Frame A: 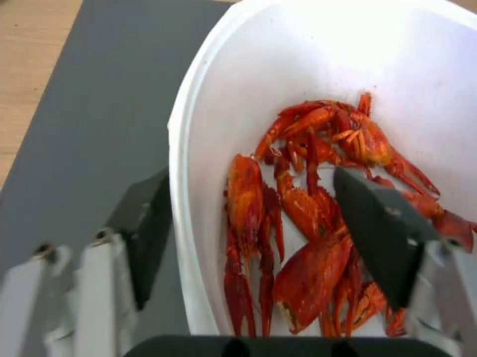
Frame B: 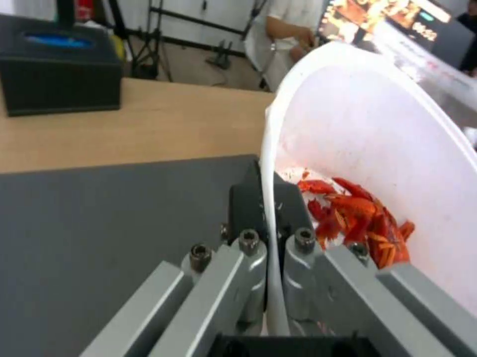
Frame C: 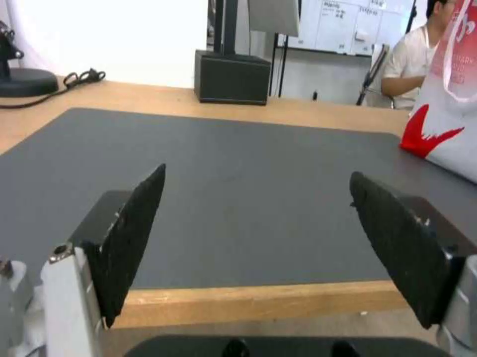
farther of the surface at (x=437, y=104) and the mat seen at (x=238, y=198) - the surface at (x=437, y=104)
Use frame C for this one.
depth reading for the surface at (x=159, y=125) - 49.7 cm
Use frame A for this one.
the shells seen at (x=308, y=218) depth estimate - 16.6 cm
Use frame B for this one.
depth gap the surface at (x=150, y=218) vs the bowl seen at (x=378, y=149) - 21.7 cm
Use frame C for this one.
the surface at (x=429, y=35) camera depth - 189.8 cm
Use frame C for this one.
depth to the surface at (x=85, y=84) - 68.7 cm
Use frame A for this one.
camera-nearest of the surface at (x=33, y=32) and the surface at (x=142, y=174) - the surface at (x=142, y=174)
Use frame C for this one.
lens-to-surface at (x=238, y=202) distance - 32.1 cm
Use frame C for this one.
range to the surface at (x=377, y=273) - 25.2 cm
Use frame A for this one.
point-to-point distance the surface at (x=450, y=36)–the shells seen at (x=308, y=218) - 13.2 cm
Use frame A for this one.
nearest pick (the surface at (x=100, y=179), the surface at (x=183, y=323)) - the surface at (x=183, y=323)
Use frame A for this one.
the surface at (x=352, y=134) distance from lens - 18.2 cm
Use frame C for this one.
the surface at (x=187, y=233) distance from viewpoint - 26.6 cm
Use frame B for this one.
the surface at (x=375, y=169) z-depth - 22.1 cm
